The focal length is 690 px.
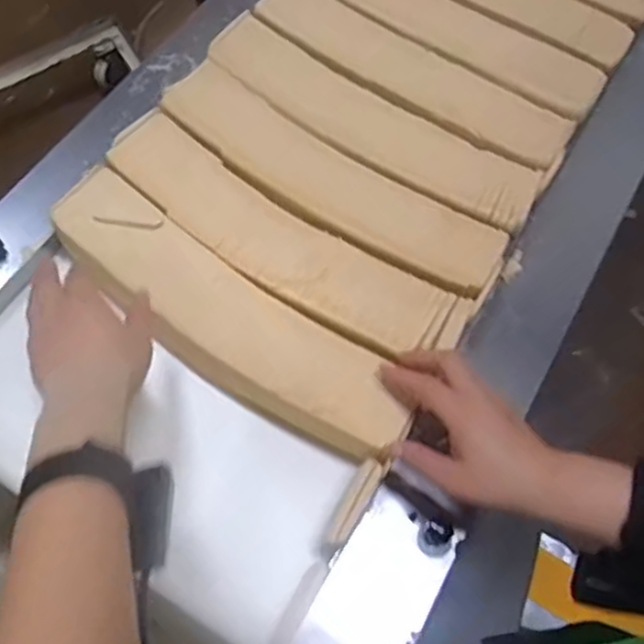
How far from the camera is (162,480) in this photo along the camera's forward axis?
0.461 metres

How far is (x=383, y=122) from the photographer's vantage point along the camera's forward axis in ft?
2.257

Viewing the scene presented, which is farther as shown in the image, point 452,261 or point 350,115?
point 350,115

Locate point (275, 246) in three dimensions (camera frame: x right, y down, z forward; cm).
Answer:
(-4.1, -6.7, 61.4)

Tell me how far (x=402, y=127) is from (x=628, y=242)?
129.4 cm

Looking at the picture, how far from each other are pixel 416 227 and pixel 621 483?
283mm

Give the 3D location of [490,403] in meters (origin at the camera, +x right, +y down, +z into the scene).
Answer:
(0.126, 0.061, 0.516)

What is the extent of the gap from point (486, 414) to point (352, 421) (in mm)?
109

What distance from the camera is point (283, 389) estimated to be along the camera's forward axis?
1.853 ft

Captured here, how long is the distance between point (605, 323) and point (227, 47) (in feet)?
4.304

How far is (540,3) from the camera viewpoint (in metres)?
0.791

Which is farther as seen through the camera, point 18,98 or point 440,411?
point 18,98

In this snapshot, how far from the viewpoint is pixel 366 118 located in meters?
0.690

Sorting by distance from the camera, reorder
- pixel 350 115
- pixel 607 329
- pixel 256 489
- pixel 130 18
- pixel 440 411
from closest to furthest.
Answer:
pixel 440 411 → pixel 256 489 → pixel 350 115 → pixel 607 329 → pixel 130 18

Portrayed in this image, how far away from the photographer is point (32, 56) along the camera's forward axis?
1.792 metres

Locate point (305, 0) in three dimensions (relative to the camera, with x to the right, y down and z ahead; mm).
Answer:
(-19, -355, 760)

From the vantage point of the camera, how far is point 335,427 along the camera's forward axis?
1.841 feet

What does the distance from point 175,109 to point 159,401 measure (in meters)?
0.288

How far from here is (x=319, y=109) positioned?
69.1 cm

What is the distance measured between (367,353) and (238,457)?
0.150 m

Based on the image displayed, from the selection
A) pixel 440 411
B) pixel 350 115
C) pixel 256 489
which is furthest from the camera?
pixel 350 115

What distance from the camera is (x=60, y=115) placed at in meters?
1.879
